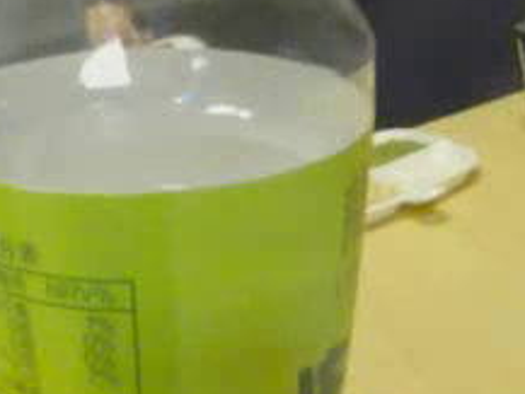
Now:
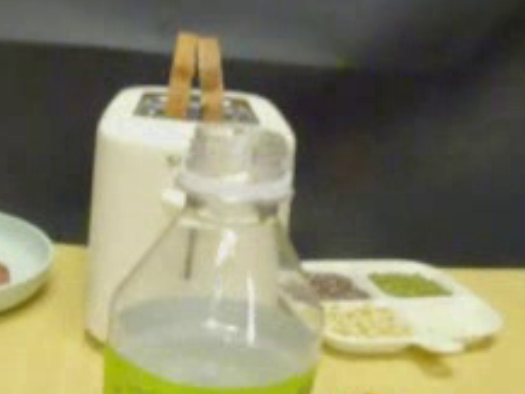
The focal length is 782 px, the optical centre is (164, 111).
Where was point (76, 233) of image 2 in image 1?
hidden
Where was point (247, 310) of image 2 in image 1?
moved
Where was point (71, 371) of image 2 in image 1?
hidden
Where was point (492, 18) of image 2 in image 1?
out of view
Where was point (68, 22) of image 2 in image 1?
out of view
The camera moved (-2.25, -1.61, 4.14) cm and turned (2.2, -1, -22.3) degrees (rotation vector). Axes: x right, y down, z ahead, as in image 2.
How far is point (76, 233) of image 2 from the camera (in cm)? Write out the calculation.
Match in image 1: hidden, so can't triangulate
Depth by eye ≈ 73.0 cm
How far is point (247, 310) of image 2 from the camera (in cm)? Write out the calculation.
Match in image 1: it moved, so can't triangulate
Depth by eye ≈ 19.3 cm
